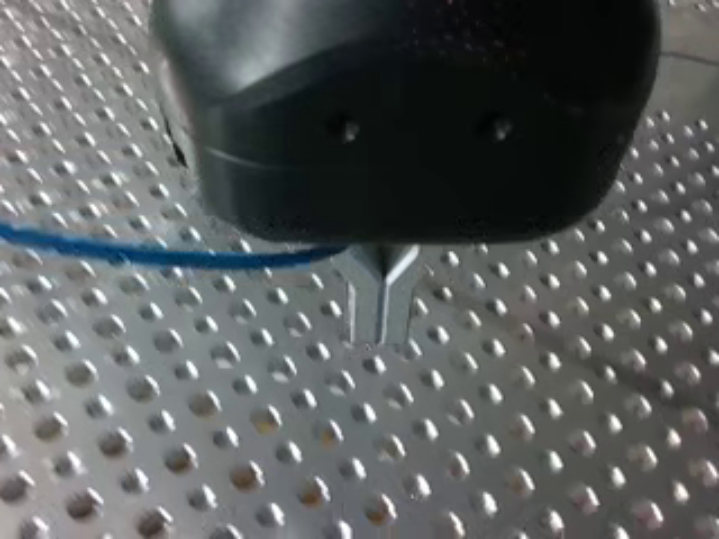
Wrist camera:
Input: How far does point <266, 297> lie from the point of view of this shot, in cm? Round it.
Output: 24 cm.
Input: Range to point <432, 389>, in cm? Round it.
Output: 23 cm.
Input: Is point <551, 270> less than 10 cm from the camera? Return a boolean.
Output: False
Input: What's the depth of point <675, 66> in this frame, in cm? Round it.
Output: 41 cm.
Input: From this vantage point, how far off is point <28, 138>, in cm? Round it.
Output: 28 cm.
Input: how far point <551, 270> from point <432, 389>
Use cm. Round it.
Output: 8 cm.
